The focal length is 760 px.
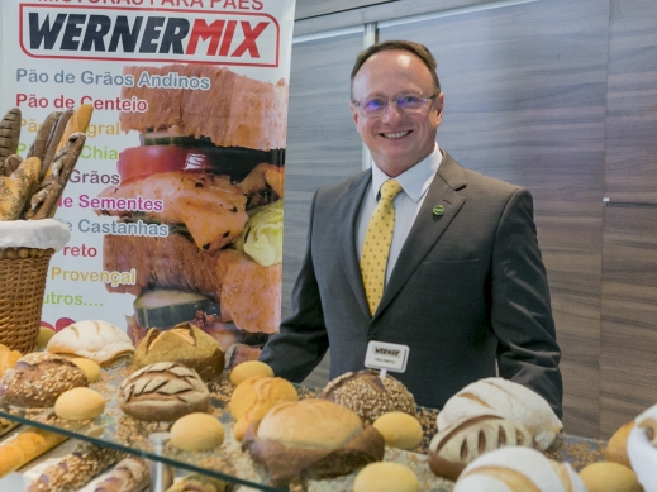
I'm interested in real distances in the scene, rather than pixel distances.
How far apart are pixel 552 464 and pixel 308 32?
10.9 ft

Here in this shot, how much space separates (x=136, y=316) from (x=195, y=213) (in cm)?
44

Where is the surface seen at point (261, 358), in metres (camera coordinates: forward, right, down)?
(1.96, -0.17, 0.29)

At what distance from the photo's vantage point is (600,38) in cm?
267

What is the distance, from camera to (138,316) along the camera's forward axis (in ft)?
9.05

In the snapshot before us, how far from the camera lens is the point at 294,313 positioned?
81.6 inches

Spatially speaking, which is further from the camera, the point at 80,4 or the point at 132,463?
the point at 80,4

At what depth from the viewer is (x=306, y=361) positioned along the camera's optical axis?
1.97 m

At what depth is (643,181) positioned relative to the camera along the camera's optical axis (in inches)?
99.6

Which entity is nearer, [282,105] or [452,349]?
[452,349]

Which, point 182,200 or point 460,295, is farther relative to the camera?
point 182,200

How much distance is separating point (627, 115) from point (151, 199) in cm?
168

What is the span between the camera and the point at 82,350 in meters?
1.24

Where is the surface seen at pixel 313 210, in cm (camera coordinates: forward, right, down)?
(222, -4, -10)

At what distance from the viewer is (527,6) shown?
2881mm

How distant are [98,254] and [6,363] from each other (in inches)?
64.9

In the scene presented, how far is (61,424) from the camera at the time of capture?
38.2 inches

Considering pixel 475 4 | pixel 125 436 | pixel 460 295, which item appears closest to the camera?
pixel 125 436

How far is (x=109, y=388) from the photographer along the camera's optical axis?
1126 mm

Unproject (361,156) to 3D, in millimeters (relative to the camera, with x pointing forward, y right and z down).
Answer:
(3638, 159, -431)

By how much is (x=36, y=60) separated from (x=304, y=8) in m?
1.48

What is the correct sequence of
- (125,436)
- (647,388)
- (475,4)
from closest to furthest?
(125,436), (647,388), (475,4)

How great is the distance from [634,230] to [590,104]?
0.49 m
